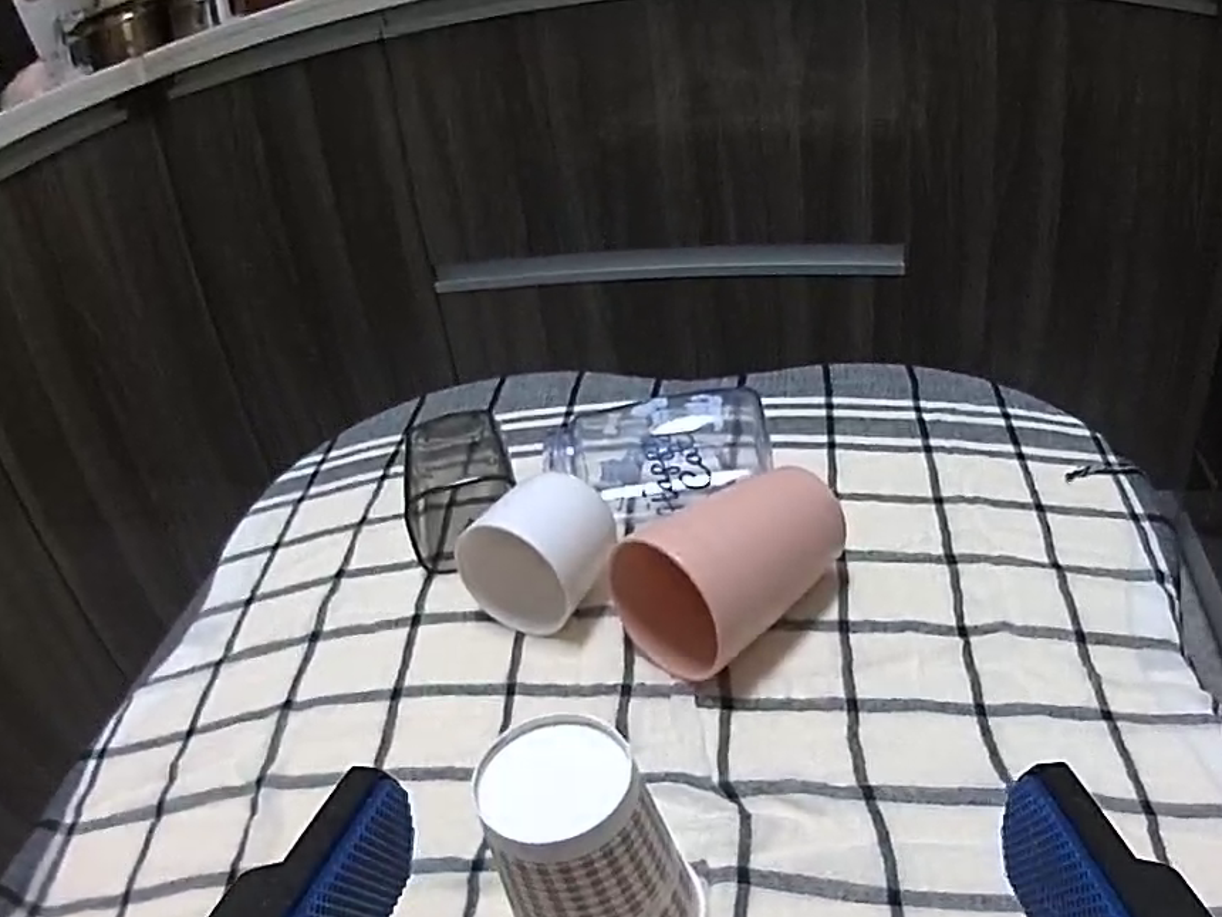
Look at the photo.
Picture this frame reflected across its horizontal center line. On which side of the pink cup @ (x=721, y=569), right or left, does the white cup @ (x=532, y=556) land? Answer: Left.
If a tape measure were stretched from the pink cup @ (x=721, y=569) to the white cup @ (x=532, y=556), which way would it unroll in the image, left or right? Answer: Left.
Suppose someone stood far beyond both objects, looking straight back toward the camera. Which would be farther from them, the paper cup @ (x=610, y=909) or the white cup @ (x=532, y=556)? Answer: The paper cup.
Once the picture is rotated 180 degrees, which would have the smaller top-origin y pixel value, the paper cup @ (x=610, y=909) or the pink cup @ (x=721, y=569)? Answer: The paper cup.
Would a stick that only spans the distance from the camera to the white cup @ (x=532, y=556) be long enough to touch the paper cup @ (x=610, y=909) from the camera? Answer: Yes.
